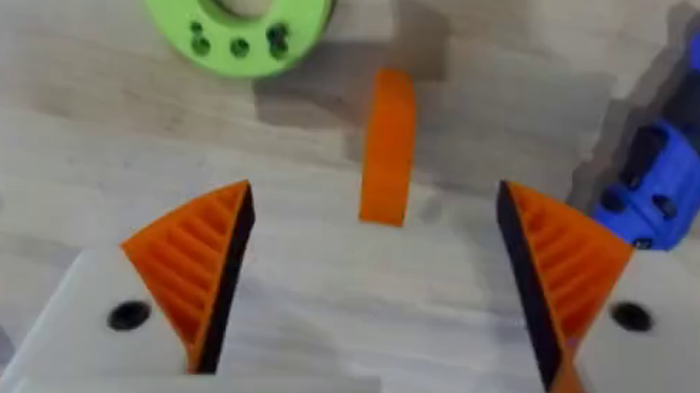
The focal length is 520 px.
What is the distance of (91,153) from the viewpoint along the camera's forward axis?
1.023 feet

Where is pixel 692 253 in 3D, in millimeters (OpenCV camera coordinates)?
(222, 37, 328)

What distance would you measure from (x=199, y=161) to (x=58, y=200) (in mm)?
97

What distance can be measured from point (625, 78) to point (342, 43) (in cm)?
15.2

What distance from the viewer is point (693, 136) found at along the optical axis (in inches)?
9.75

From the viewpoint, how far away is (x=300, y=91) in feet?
0.931

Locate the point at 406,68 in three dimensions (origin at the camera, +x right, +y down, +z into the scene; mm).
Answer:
(30, -68, 274)

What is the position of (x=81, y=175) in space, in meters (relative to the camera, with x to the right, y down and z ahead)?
(-0.161, -0.013, 0.320)

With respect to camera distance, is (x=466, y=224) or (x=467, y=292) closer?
(x=466, y=224)

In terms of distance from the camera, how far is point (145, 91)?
289mm

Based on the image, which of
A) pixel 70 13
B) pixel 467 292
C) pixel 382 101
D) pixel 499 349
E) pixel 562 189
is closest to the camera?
pixel 382 101

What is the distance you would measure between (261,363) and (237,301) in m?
0.065

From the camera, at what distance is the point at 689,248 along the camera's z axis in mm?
327

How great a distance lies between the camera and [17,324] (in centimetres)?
39.3

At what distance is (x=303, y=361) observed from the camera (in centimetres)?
40.0

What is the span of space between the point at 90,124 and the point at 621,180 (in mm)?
298

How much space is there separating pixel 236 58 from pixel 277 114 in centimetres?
4.5

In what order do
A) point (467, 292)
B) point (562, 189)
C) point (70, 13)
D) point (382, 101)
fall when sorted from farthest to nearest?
point (467, 292) → point (562, 189) → point (70, 13) → point (382, 101)

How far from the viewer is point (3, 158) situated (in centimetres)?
31.7

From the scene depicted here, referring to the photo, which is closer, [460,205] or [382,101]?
[382,101]

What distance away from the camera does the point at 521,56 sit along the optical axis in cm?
26.6

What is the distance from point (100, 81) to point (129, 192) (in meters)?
0.071

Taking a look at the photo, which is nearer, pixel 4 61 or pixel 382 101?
pixel 382 101
